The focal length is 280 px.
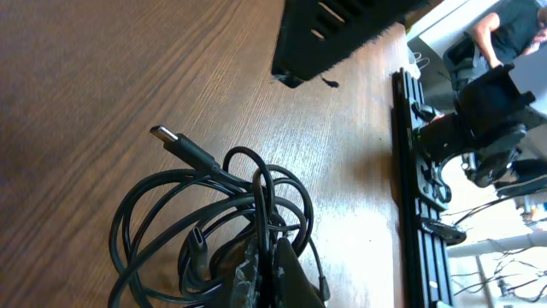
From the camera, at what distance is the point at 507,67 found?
332 mm

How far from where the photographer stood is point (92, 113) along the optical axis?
0.21m

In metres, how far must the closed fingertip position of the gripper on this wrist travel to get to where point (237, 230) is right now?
0.15

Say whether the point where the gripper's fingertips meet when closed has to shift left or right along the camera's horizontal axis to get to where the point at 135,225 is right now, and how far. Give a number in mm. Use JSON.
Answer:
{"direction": "left", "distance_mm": 98}

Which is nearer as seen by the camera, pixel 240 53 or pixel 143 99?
pixel 143 99

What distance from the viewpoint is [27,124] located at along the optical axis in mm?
187

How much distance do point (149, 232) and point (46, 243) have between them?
0.06m

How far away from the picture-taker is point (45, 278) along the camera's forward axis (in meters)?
0.16

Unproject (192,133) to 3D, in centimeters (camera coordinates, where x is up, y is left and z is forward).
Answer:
(2.0, 7.5, 25.4)

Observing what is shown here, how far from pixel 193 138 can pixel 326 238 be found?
168 mm

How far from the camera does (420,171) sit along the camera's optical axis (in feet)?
1.31

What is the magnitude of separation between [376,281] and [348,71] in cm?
32.3

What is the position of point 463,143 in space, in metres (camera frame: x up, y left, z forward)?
(0.016, -0.267, 0.387)

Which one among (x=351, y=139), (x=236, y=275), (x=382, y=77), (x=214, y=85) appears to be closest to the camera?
(x=236, y=275)

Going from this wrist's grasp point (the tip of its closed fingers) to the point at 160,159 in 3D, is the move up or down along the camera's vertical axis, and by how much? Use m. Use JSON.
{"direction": "up", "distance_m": 0.030}

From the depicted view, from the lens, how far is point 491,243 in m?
1.45

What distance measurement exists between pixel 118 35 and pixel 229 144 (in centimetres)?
14.3

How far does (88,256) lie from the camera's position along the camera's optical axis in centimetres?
17.5

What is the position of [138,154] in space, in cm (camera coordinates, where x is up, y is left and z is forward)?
(0.0, 10.7, 22.0)

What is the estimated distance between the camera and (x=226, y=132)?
275 mm

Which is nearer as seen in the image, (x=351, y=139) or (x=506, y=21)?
(x=351, y=139)

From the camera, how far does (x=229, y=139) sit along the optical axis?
10.75 inches

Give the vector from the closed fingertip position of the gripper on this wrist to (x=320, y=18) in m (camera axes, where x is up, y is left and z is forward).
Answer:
(0.084, -0.018, 0.007)

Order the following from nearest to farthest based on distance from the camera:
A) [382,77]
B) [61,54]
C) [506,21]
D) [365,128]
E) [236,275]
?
[236,275], [61,54], [365,128], [382,77], [506,21]

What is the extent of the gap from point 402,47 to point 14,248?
75.5 centimetres

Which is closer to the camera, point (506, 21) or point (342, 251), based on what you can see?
point (342, 251)

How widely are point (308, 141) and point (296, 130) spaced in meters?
0.02
